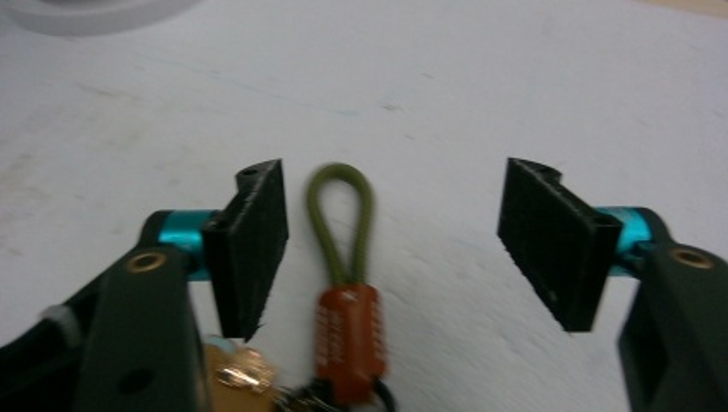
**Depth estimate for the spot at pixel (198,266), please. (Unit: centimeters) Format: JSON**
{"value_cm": 7.9}

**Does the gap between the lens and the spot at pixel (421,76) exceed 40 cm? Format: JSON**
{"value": false}

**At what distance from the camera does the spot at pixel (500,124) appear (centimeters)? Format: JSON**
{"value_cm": 20.3}

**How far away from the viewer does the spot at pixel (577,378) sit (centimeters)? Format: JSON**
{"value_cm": 13.0}

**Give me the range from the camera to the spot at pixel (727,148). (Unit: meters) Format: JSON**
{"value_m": 0.190}

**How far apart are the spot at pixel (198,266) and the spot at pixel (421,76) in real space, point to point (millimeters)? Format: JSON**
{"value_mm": 188}

